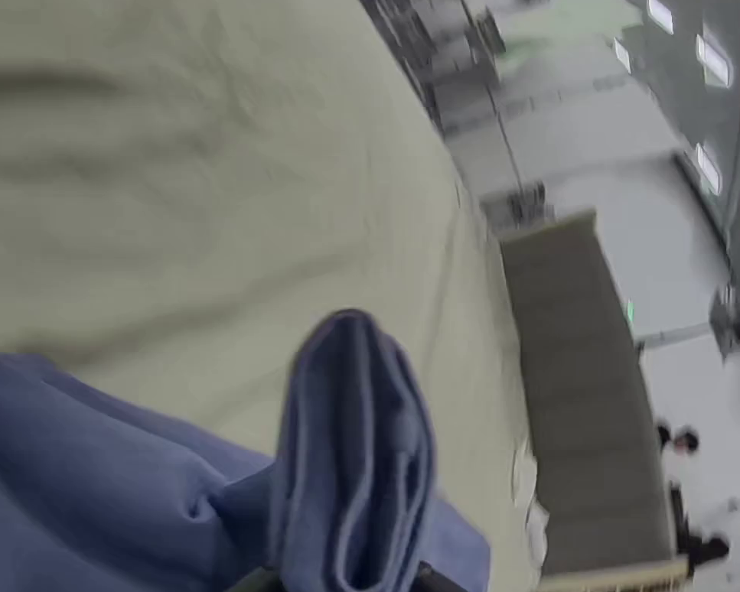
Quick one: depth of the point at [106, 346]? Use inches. 6.5 inches.
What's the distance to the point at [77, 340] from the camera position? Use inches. 6.0 inches.
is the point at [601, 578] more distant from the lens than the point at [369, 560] Yes.
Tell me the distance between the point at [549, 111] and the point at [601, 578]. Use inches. 132.4 inches.
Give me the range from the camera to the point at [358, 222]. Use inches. 17.9 inches.
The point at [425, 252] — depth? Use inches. 26.0 inches.
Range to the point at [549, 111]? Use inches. 125.6 inches.
